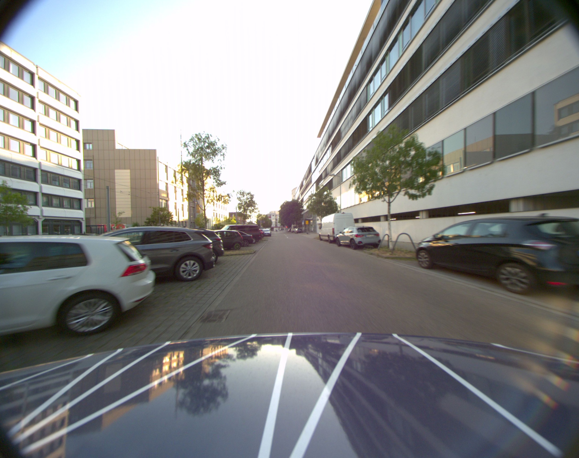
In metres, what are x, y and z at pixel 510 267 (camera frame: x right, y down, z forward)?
(4.60, 0.76, 4.25)

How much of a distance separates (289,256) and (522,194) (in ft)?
34.1

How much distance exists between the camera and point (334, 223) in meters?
16.7

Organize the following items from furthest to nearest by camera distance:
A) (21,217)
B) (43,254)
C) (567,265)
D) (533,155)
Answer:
(21,217) → (533,155) → (567,265) → (43,254)

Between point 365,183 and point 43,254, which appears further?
point 365,183

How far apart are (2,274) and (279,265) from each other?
7.31m

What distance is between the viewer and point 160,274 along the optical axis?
5523 millimetres

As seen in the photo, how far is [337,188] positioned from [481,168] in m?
23.9

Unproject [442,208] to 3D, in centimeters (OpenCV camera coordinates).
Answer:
(896, -131, 1200)

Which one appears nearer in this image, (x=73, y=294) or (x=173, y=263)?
(x=73, y=294)

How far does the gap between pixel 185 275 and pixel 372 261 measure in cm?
748

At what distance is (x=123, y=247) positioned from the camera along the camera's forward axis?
3.84 m

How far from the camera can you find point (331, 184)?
122ft

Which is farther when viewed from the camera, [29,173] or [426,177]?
[29,173]

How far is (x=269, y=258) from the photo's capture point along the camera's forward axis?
37.7 feet

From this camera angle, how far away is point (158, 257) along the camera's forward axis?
5500mm

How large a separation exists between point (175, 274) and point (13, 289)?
318 cm

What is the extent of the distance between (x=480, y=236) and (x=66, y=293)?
823 cm

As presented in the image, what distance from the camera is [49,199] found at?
2871 centimetres

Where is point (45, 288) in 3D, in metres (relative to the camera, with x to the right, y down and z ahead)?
(-3.29, 0.76, 2.72)

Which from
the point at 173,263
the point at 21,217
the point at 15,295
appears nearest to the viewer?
the point at 15,295

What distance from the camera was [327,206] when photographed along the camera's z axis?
25.2 meters

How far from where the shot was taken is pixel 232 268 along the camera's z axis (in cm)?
879
